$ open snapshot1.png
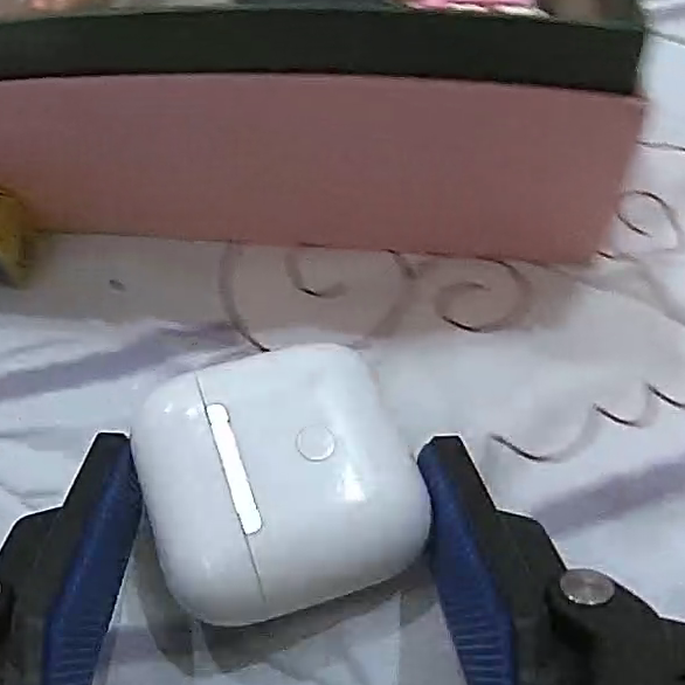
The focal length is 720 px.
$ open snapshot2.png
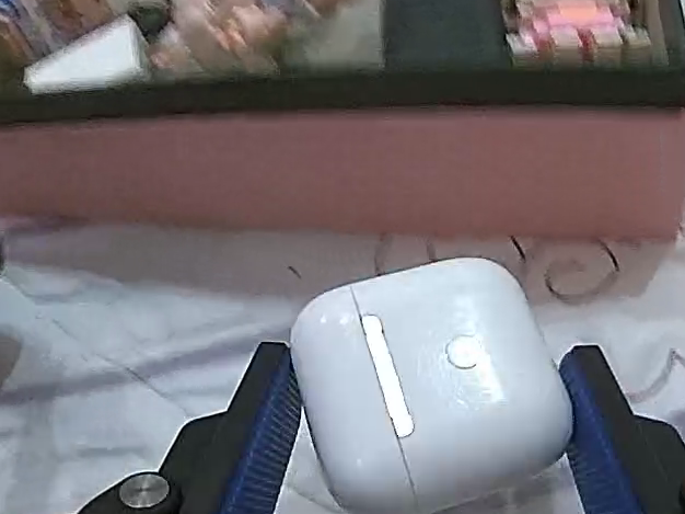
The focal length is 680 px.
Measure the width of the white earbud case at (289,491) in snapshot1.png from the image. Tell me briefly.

About 0.040m across.

